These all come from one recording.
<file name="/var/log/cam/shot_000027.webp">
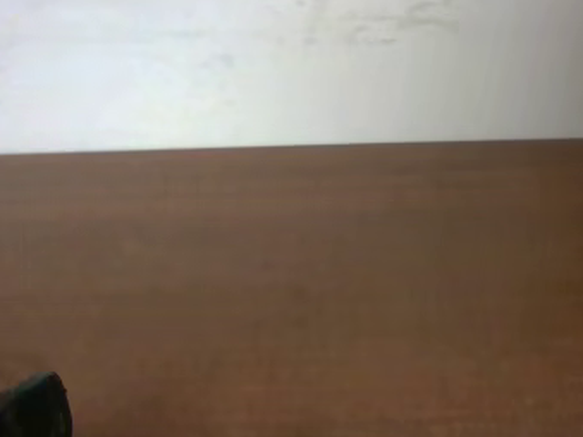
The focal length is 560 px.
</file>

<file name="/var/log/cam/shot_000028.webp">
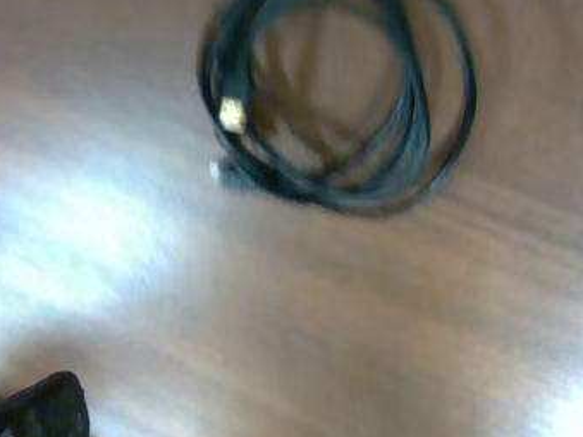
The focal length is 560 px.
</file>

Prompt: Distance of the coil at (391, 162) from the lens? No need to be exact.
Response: 0.32m

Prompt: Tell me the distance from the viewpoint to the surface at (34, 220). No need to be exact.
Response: 0.46m

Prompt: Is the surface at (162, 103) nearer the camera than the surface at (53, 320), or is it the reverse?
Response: the surface at (162, 103)

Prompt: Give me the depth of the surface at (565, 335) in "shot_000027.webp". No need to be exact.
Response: 0.34m

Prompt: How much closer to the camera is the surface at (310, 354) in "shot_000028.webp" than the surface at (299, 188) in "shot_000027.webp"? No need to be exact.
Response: 0.16m

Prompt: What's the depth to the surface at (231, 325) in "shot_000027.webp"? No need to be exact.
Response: 0.37m

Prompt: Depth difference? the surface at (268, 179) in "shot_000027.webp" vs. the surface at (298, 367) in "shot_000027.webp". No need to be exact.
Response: 0.22m

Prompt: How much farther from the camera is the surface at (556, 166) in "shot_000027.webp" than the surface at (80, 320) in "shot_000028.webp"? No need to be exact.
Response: 0.08m

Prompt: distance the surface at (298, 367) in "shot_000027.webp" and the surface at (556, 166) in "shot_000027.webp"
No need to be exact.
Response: 0.37m

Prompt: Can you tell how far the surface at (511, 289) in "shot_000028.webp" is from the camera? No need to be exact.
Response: 0.31m

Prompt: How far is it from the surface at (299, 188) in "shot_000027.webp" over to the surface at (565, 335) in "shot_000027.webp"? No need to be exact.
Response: 0.28m

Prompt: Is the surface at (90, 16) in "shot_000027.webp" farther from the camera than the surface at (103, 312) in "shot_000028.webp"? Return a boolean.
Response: true

